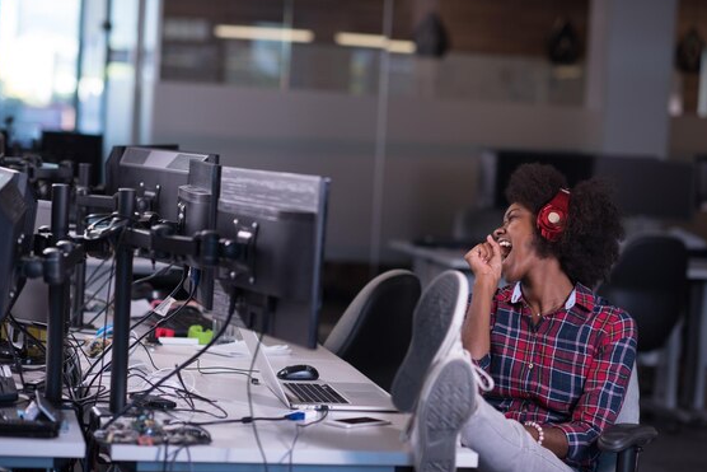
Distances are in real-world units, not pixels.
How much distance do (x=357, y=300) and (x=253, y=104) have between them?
4.94 metres

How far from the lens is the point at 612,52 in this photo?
851 cm

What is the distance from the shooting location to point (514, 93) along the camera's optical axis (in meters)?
8.90

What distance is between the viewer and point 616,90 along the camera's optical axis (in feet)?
28.1

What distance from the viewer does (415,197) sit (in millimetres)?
8708

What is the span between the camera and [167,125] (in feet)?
26.5

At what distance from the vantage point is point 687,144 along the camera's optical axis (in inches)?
383

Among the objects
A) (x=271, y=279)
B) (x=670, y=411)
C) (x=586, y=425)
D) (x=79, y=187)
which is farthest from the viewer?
(x=670, y=411)

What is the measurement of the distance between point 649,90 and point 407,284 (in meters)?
5.56

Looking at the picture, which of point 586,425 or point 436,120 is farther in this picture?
point 436,120

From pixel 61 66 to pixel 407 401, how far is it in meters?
8.06

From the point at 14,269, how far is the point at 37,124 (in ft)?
24.9

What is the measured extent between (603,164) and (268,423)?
526cm

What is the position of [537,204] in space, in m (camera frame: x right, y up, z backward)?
(0.44, 0.08, -2.82)

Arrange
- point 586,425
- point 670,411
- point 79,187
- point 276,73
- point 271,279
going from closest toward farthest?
point 271,279, point 586,425, point 79,187, point 670,411, point 276,73

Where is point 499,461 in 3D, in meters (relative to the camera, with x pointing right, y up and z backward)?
(0.29, -0.45, -2.35)

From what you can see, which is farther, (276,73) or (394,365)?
(276,73)

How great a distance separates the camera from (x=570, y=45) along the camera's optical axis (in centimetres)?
911

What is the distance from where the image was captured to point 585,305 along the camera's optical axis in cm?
279

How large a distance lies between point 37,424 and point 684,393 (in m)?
4.80

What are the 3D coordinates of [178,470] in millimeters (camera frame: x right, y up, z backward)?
(-315, -422, -2109)

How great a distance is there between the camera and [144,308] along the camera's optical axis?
401 centimetres

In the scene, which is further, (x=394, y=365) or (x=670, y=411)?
(x=670, y=411)
